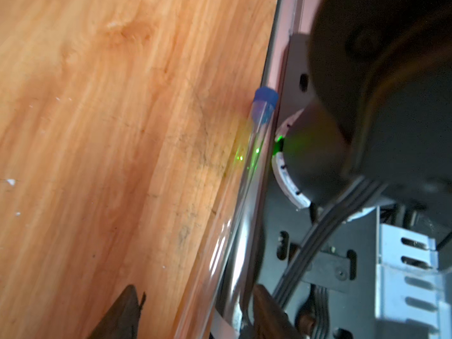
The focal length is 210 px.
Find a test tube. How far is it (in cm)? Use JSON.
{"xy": [215, 247], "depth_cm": 13.2}
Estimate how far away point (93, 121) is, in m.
0.154
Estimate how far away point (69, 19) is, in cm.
18.0
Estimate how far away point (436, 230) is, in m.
0.136
